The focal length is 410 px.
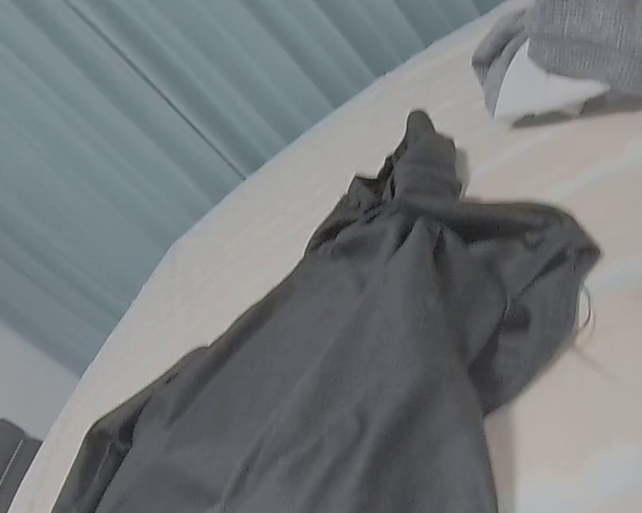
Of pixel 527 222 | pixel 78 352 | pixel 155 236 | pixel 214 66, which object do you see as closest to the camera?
pixel 527 222

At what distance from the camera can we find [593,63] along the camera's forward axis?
0.706 feet

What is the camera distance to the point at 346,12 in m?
1.307

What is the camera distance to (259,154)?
1574 millimetres

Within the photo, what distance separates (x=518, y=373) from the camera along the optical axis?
0.129 meters

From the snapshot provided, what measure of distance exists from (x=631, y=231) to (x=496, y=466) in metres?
0.117

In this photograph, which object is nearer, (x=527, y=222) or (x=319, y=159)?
(x=527, y=222)

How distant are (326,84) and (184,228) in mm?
801

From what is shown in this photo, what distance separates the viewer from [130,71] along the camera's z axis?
1451 millimetres

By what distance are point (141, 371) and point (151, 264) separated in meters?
1.445

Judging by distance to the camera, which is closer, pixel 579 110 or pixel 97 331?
pixel 579 110

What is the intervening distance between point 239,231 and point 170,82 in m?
1.032

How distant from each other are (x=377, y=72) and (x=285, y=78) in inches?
11.88

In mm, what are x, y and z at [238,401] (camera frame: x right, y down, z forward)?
(-55, 91, 257)

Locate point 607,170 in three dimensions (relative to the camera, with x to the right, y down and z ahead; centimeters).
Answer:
(14.5, -5.3, 19.2)

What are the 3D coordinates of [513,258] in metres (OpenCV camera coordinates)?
(0.085, -0.002, 0.176)

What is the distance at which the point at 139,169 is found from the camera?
1.638m

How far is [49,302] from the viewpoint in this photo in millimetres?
2039

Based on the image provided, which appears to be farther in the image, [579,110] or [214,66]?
[214,66]

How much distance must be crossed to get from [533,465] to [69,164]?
1946 millimetres

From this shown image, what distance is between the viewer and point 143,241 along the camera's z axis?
71.07 inches

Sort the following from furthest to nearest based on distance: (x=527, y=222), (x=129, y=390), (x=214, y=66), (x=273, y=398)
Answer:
(x=214, y=66) → (x=129, y=390) → (x=273, y=398) → (x=527, y=222)

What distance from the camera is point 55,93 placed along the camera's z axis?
4.914 ft
